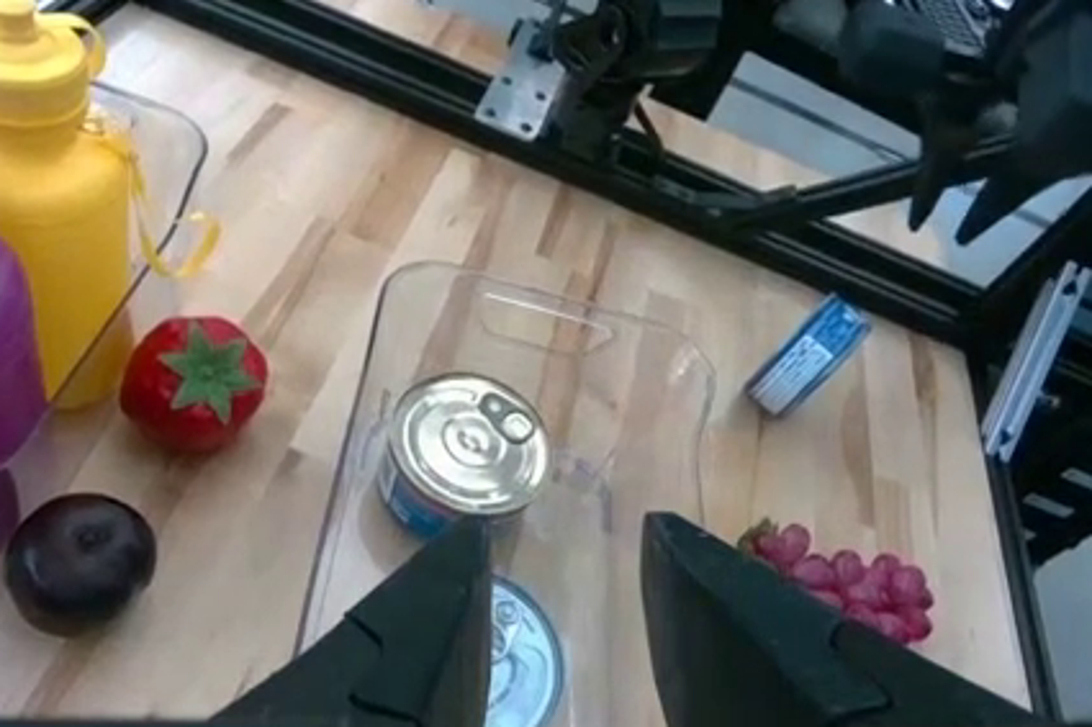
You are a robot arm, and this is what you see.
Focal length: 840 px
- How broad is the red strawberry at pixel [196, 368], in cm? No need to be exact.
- 6 cm
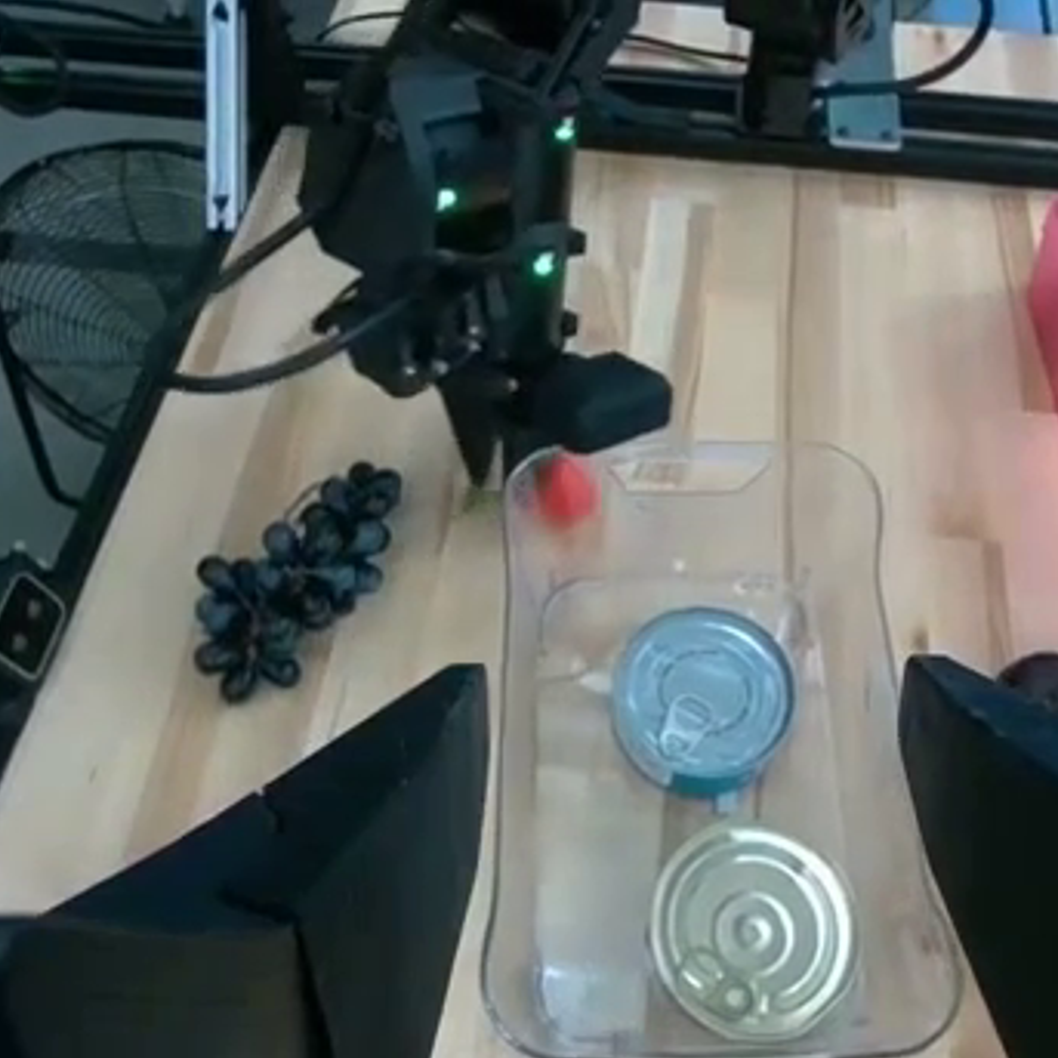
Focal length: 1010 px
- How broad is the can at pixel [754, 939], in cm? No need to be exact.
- 8 cm
